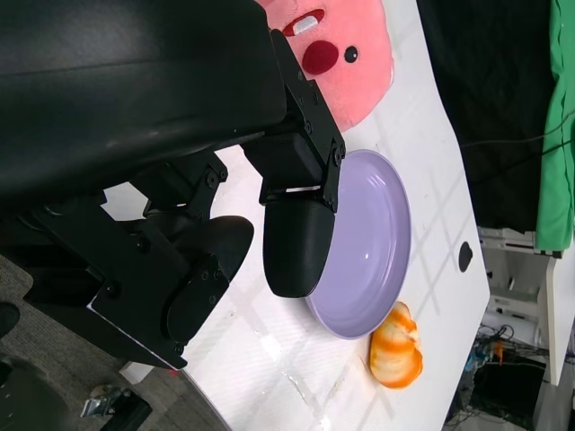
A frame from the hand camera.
1. What's the camera depth reading for the doll, in meters?
It's roughly 0.218 meters from the lens.
2. Which sits in front relative to the camera, the spot at (x=18, y=290) or the spot at (x=338, y=374)?
It's the spot at (x=338, y=374).
3. what depth is the plate at
I need it in meters.
Roughly 0.426 meters.
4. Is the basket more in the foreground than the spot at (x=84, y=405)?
I can't see the basket here.
